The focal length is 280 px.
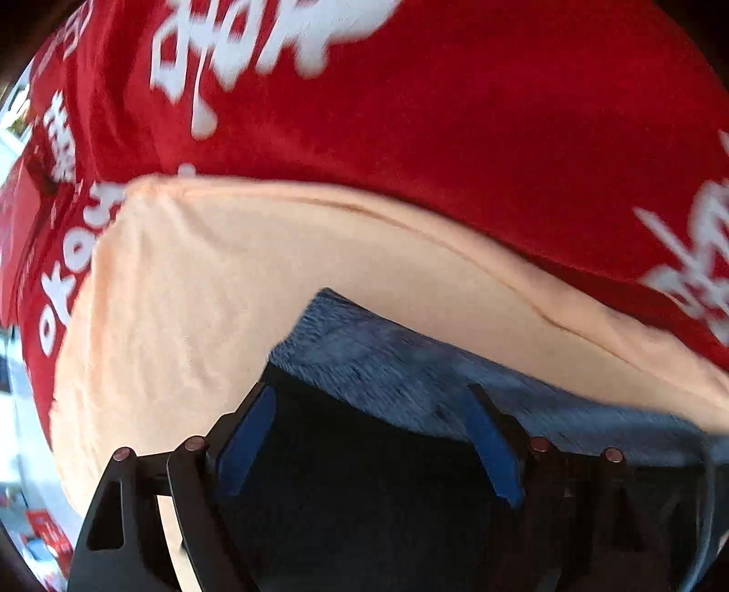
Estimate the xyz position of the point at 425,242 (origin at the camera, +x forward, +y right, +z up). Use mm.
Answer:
(179, 42, 41)

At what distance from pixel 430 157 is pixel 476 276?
3.19 inches

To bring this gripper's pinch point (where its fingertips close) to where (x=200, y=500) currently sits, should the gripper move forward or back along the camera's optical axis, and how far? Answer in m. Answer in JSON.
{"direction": "back", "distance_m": 0.086}

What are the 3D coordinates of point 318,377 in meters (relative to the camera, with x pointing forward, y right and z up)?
(0.131, -0.021, -0.036)

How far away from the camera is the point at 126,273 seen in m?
0.197

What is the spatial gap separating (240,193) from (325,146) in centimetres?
9.4

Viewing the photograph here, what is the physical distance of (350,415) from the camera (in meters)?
0.128

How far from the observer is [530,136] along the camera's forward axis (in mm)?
100

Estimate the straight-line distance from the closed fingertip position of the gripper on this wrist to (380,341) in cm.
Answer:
1.9

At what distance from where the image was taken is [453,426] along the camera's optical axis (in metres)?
0.117

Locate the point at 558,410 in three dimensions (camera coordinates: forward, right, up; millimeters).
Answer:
(113, 104, -56)

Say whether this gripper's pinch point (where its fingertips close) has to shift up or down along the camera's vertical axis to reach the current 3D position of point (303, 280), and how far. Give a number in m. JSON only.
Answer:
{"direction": "up", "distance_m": 0.050}

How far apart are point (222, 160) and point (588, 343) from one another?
32.8cm

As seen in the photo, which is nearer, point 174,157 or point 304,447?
point 304,447

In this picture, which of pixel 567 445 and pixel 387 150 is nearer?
pixel 567 445

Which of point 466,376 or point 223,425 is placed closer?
point 223,425

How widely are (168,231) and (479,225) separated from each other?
0.258 m

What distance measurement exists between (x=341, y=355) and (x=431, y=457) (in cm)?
6.7

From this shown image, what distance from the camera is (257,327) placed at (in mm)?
171

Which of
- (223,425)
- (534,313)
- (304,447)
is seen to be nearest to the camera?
(223,425)

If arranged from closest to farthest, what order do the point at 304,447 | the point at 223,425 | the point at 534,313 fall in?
1. the point at 223,425
2. the point at 304,447
3. the point at 534,313

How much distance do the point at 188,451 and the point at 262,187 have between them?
0.664ft

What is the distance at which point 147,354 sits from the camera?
171 mm

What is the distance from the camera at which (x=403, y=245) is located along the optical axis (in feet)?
0.588

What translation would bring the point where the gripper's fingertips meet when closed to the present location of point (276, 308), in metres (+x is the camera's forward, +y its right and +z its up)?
(0.043, -0.056, 0.032)

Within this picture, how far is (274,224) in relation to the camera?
0.192 meters

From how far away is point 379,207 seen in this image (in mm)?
184
